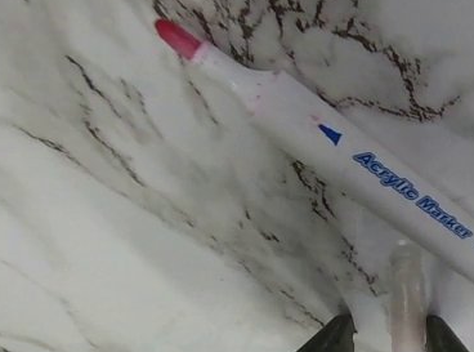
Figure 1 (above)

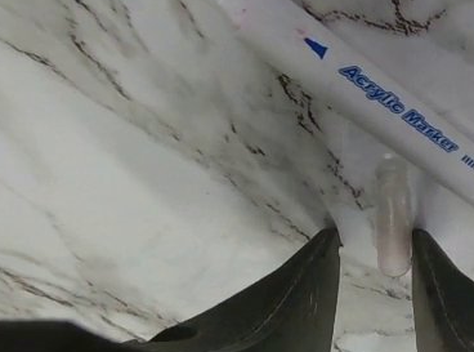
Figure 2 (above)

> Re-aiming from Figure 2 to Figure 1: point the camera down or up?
Up
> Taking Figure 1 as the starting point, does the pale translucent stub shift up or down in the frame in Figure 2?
Up
